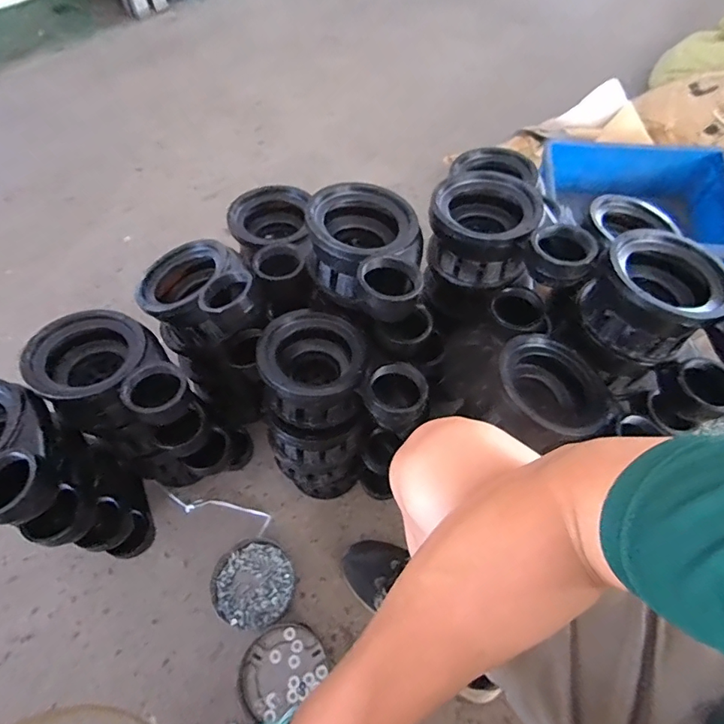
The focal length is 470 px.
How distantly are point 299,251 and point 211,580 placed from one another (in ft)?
1.785

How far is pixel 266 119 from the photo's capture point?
1.414 m

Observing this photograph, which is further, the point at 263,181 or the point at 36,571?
the point at 263,181

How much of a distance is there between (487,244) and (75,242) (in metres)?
1.093

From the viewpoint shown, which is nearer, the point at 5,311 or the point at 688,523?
the point at 688,523

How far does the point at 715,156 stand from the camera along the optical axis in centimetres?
102.1

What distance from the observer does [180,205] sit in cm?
128.1

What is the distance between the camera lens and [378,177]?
1338 mm

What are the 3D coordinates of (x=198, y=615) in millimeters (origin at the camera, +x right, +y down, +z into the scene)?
(-263, 408, 750)

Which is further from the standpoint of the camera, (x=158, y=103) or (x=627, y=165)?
(x=158, y=103)

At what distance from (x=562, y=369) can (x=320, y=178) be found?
0.982 meters

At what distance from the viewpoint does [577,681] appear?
0.367m

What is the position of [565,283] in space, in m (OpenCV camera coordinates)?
(0.246, -0.095, 0.564)

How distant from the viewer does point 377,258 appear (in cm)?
54.0

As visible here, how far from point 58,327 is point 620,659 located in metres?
0.695

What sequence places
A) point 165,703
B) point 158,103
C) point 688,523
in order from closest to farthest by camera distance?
point 688,523 → point 165,703 → point 158,103

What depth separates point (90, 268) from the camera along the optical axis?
1.143 meters

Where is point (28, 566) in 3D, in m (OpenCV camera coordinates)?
(-0.561, 0.344, 0.783)

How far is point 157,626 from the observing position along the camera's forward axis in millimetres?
743

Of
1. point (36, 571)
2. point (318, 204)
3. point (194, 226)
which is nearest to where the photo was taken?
point (318, 204)

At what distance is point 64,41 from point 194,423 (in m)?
1.852

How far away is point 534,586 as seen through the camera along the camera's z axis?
0.282m

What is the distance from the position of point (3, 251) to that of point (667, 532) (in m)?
1.445
